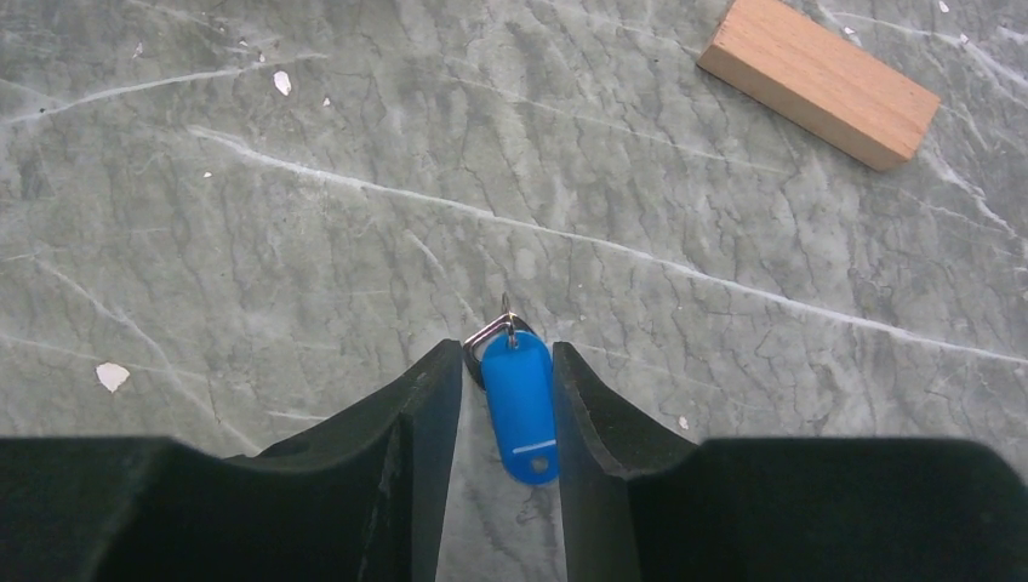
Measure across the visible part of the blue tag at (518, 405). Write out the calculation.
Actual size ~ 4.3 cm
Edges: (515, 347), (523, 481)
Size in pixels = sqrt((523 - 515)**2 + (481 - 347)**2) = 134 px
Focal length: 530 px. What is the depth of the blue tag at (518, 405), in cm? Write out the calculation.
Depth = focal length * actual size / size in pixels = 530 * 4.3 / 134 = 17.0 cm
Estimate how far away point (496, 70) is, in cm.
17.5
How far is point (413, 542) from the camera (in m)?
0.09
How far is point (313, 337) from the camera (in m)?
0.17
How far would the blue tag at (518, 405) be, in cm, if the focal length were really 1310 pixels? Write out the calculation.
Depth = focal length * actual size / size in pixels = 1310 * 4.3 / 134 = 42.0 cm
